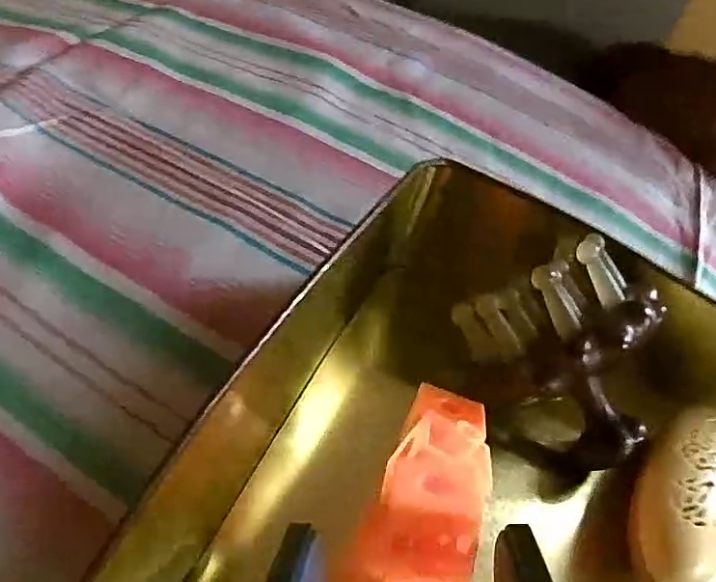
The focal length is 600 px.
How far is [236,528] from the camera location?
0.146m

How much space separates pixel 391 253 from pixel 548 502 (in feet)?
0.321

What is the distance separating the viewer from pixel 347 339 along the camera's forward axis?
190mm

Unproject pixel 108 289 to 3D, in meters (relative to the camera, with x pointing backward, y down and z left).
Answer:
(-0.195, -0.003, 0.087)

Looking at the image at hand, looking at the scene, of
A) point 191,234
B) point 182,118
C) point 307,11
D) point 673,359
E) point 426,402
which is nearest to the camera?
point 426,402

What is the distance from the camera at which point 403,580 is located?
118 mm

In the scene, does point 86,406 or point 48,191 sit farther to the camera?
point 48,191

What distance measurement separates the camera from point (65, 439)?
15.7 cm

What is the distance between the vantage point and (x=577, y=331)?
0.472ft

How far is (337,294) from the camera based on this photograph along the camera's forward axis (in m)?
0.163

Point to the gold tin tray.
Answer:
(265, 384)

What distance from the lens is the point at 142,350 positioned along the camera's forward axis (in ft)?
0.596

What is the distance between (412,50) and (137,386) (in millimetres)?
265

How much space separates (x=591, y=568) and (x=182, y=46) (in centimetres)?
31.7

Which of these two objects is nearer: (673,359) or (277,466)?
(277,466)

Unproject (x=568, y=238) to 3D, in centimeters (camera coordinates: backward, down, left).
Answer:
(-18.0, -1.8, -6.6)

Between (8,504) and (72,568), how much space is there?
28mm

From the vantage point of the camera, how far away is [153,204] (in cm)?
22.3
